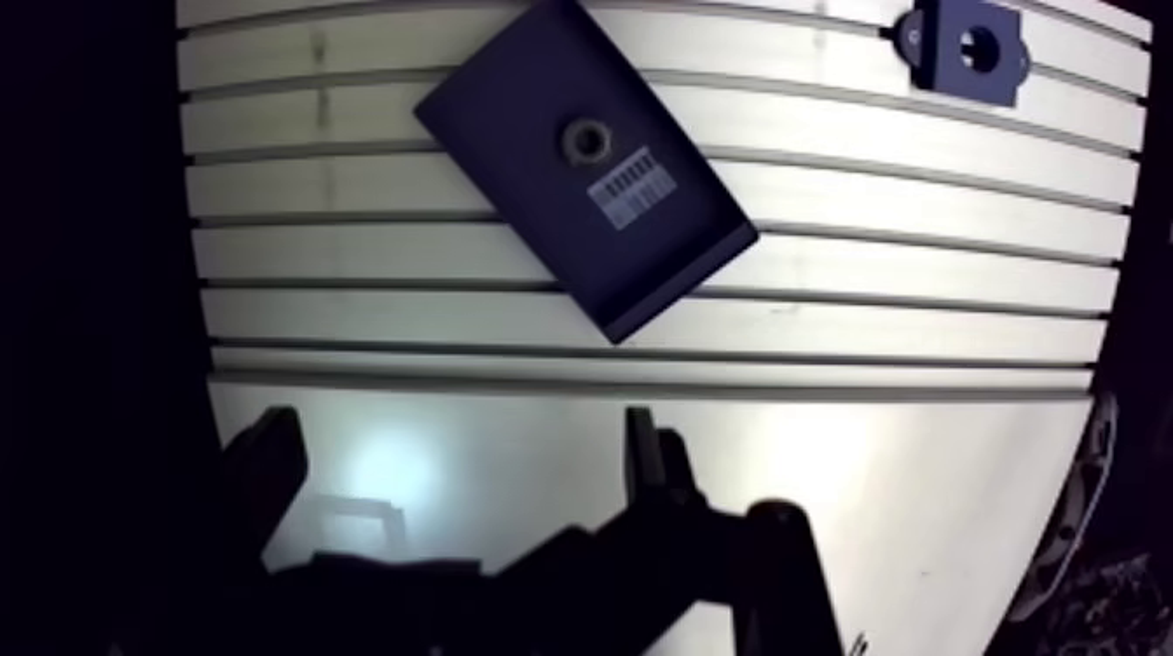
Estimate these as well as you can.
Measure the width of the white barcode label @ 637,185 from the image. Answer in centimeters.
4.9 centimeters
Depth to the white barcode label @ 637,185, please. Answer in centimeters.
I'd estimate 44.1 centimeters.
